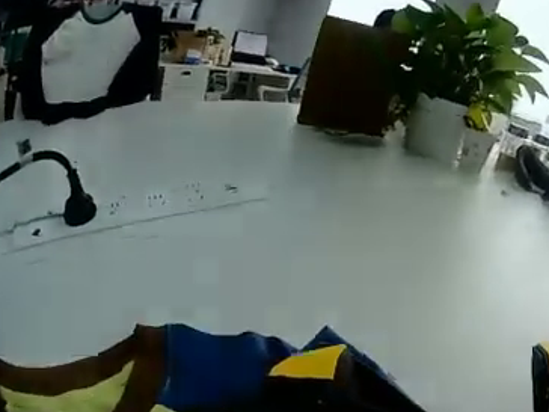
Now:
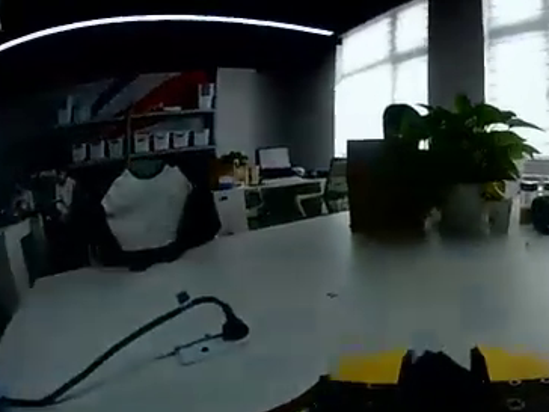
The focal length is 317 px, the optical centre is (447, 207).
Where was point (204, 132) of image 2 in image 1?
[191, 5]
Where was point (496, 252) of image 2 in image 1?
[464, 191]
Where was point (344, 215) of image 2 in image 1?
[295, 105]
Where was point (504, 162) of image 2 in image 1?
[500, 90]
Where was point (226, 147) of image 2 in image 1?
[207, 23]
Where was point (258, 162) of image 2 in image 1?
[233, 44]
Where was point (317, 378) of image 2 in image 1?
[133, 327]
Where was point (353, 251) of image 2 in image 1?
[287, 142]
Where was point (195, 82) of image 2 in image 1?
out of view
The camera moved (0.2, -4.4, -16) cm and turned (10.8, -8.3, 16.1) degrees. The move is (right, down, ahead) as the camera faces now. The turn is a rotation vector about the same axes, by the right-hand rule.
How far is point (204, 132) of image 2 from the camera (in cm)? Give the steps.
Match in image 1: (191, 5)
Lens distortion: too large to triangulate
Depth by eye ~ 353.6 cm
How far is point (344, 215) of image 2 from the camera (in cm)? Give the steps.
Match in image 1: (295, 105)
Lens distortion: too large to triangulate
Depth by eye ~ 109.9 cm
